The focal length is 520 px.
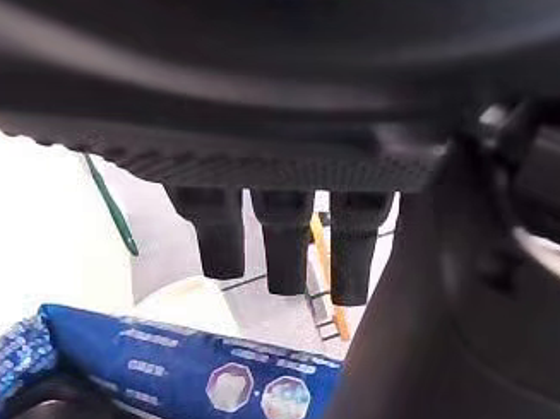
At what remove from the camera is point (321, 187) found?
0.07m

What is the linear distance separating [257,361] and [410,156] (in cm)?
8.4

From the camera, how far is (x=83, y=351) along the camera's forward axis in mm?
154

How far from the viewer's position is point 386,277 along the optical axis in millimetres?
65

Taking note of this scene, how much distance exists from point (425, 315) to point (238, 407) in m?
0.09

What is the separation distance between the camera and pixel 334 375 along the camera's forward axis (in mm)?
118

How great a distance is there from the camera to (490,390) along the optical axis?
0.05 metres

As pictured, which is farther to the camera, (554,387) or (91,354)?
(91,354)

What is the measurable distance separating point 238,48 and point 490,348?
3.9 cm

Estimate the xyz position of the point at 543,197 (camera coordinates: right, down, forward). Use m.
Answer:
(0.027, -0.001, 0.050)

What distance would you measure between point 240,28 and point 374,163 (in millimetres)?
22

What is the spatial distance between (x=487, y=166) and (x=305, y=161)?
21mm

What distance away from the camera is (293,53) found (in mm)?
49

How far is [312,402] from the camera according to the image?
117mm

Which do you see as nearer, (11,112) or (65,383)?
(11,112)

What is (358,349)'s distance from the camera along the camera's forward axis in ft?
0.22

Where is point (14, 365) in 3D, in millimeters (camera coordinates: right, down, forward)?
(-76, 46, 155)

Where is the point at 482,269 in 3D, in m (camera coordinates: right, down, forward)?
(0.022, 0.006, 0.053)

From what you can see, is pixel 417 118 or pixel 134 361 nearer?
pixel 417 118

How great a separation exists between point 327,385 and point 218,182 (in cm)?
6.6

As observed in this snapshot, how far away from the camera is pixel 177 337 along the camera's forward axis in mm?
140
